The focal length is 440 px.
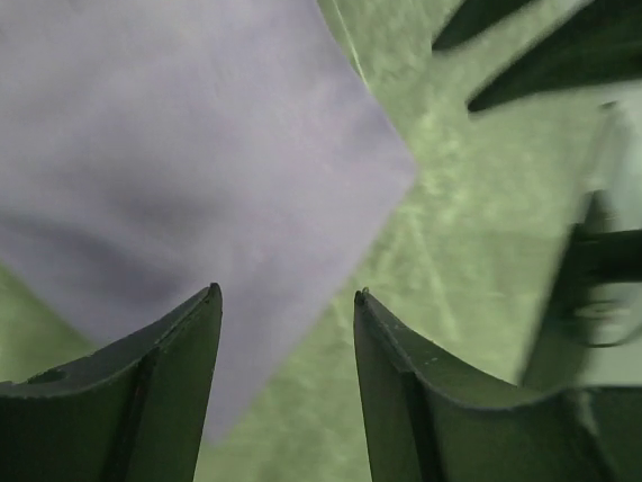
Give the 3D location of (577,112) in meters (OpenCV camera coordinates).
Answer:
(0.345, -0.173, 0.603)

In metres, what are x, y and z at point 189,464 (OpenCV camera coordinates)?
(-0.034, 0.058, 0.112)

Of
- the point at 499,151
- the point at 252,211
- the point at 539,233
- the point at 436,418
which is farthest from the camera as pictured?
the point at 539,233

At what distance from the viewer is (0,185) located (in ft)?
0.616

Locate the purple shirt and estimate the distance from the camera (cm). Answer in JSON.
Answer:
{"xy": [172, 143], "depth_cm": 24.0}

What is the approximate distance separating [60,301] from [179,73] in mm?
138

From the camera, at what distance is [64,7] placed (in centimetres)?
21.2

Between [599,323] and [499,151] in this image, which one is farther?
[599,323]

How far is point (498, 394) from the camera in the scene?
6.9cm

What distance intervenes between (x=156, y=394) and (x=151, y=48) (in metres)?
0.212

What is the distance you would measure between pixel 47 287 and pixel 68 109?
0.282ft

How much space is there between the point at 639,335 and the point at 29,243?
0.770 meters

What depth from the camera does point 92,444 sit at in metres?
0.061

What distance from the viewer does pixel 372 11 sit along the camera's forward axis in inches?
14.14

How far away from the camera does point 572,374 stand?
509 mm

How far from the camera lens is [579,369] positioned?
521 millimetres

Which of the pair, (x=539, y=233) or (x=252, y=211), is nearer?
(x=252, y=211)

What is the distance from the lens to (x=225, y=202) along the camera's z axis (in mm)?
257
